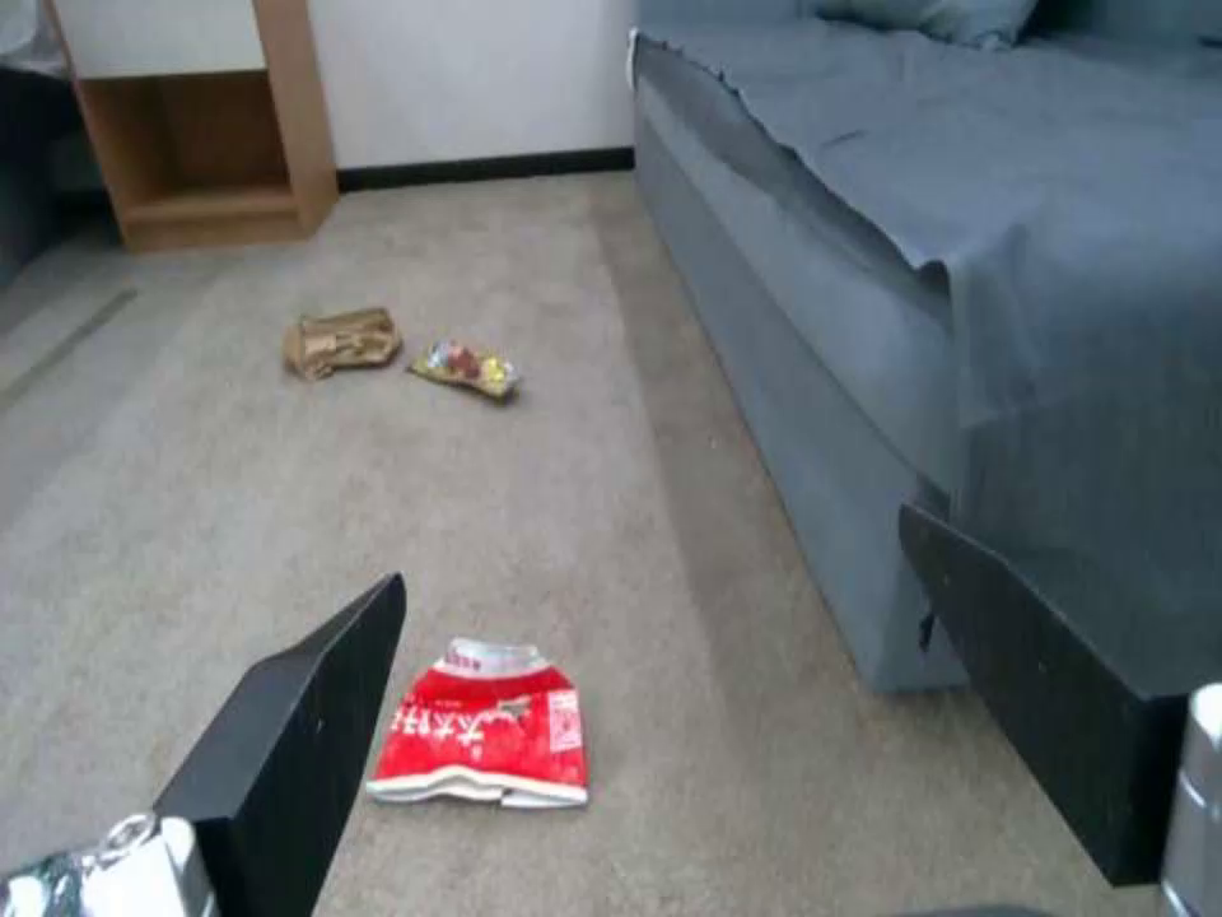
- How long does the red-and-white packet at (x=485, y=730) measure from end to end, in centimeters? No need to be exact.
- around 15 cm
